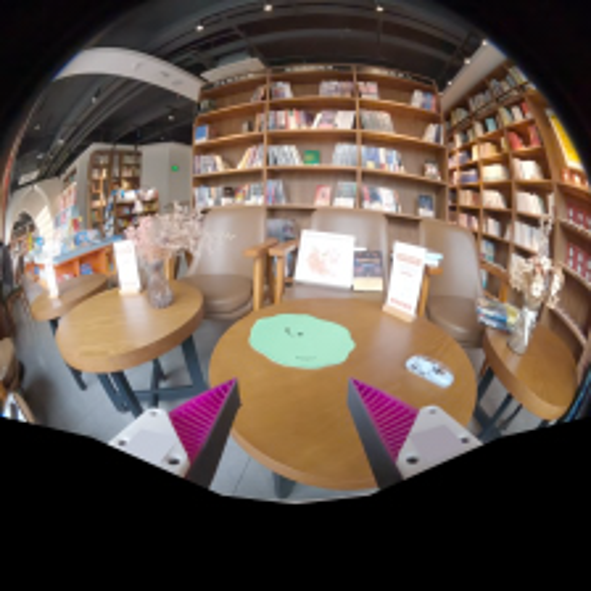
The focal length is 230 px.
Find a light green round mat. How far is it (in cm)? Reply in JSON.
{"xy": [302, 339], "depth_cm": 54.7}
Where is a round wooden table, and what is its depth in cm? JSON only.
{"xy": [291, 410], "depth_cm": 34.5}
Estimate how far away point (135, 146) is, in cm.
383.5
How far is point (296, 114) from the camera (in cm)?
168.0
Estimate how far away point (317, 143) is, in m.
2.010
